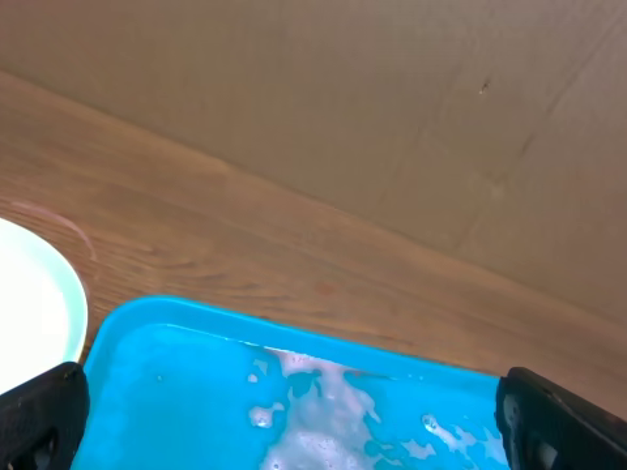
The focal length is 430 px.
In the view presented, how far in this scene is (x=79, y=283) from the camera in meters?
0.270

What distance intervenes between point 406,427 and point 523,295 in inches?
16.41

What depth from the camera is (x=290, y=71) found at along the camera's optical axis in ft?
1.832

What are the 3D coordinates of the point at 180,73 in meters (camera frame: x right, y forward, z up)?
(-0.178, 0.558, 0.215)

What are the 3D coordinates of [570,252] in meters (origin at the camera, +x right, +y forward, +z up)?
(0.405, 0.686, -0.028)

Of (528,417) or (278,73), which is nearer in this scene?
(528,417)

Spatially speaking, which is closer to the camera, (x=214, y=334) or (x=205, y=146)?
(x=214, y=334)

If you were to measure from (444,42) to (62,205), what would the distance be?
1.581ft

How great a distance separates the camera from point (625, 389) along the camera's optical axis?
1.790 feet

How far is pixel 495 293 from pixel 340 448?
42.3 cm

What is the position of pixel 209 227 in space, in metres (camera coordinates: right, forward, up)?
(-0.111, 0.446, 0.008)

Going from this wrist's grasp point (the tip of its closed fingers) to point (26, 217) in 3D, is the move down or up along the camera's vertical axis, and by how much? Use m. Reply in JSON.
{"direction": "up", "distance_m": 0.049}

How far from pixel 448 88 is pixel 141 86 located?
413mm

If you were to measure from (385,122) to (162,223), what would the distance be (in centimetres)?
33.6

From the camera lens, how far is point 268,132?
0.595 meters

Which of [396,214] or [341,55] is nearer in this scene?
[341,55]

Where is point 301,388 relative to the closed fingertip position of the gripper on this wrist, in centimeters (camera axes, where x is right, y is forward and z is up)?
(-0.4, 22.0, -8.0)

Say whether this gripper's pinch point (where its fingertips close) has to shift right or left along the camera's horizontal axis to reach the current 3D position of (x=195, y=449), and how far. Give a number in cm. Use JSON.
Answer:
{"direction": "left", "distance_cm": 6.4}

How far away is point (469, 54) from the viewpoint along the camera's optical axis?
1.809ft

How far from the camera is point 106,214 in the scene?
1.281ft

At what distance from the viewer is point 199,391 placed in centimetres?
27.5

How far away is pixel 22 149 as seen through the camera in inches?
16.47

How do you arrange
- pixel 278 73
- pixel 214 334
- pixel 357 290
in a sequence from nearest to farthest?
pixel 214 334
pixel 357 290
pixel 278 73

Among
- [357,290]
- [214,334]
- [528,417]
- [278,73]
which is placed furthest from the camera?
[278,73]

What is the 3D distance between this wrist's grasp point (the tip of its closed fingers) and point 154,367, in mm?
213

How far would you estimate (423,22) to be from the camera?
0.534 metres
